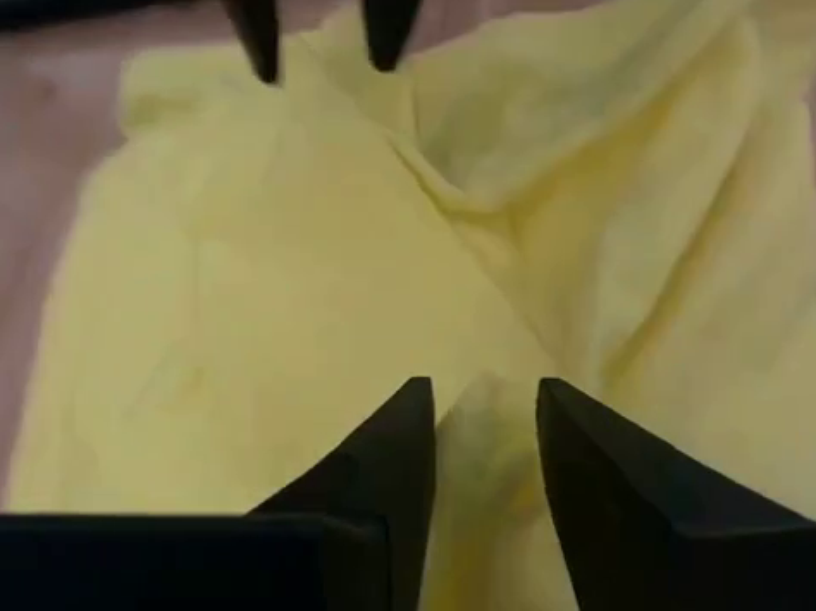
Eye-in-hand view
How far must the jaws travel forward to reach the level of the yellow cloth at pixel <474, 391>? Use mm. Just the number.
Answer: 48
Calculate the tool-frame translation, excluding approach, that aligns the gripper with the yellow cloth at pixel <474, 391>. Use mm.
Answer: right by 4 and down by 26
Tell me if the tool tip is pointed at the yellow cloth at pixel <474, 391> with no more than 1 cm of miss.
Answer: no
